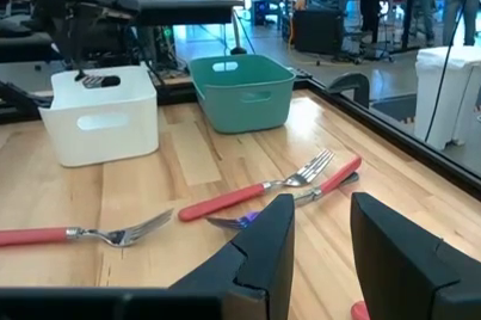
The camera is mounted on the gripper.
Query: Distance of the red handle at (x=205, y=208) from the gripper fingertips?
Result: I estimate 0.310 m.
